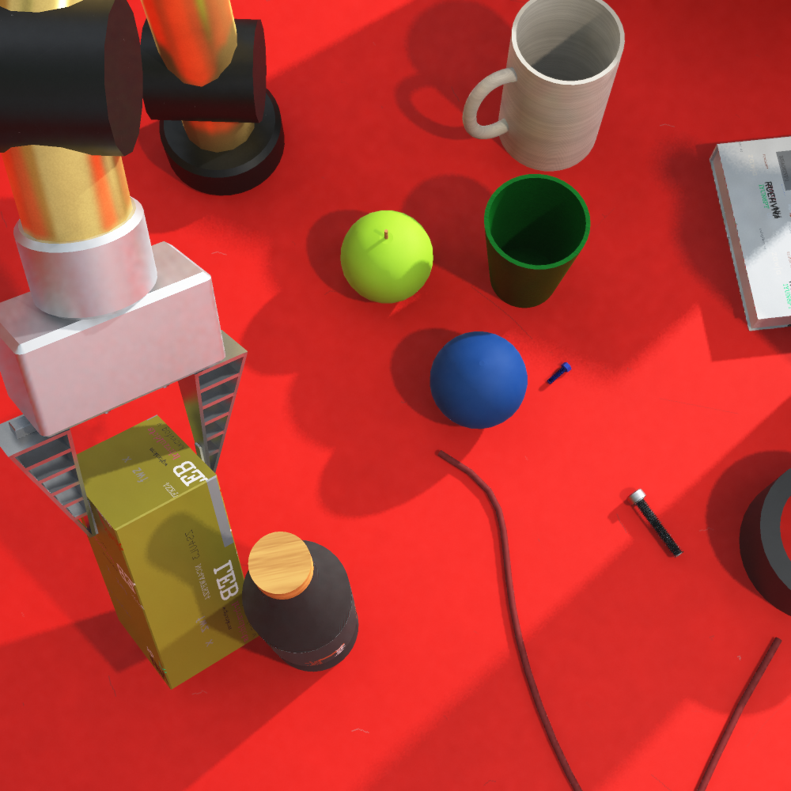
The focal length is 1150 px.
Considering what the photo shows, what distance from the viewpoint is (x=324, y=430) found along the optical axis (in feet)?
2.658

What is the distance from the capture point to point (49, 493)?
1.994ft

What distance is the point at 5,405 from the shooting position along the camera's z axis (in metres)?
0.817

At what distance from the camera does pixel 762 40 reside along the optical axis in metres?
0.912

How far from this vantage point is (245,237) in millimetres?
858

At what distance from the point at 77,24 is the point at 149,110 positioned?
299 millimetres

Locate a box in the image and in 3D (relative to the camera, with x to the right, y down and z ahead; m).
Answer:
[165,549], at (-0.128, 0.085, 0.638)

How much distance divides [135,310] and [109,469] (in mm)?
121

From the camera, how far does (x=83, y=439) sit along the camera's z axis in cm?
80.8

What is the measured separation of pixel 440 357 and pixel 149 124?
309 mm

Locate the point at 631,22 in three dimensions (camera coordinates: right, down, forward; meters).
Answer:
(0.189, -0.298, 0.918)

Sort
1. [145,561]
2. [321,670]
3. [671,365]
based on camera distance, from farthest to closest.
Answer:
[671,365], [321,670], [145,561]

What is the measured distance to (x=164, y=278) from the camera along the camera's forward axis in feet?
1.918

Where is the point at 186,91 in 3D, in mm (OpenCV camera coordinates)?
(-139, -202, 764)

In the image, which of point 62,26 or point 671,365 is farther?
point 671,365

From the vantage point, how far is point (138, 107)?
0.541 meters

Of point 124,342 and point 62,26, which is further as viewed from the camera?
point 124,342

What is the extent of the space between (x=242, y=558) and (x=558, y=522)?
217mm
